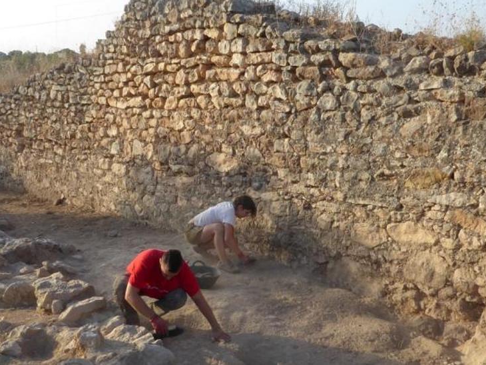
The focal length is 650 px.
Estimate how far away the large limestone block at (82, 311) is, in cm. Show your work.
Endpoints: (59, 322), (103, 297)
Real size ≈ 40.9 cm
Size in pixels = √((103 - 59)² + (322 - 297)²) = 51 px
Depth = focal length × real size / size in pixels = 650 × 40.9 / 51 = 521.3 cm
